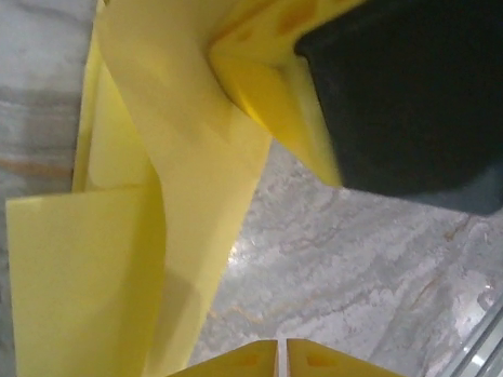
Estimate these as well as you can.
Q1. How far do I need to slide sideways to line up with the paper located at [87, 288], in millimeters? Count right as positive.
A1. -40

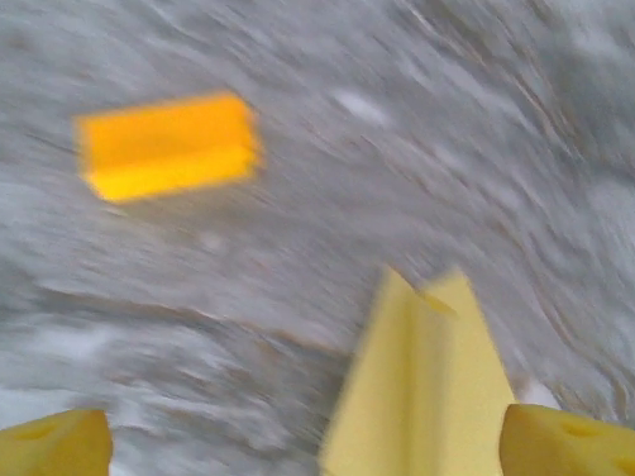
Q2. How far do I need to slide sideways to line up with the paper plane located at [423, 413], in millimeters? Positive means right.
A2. +56

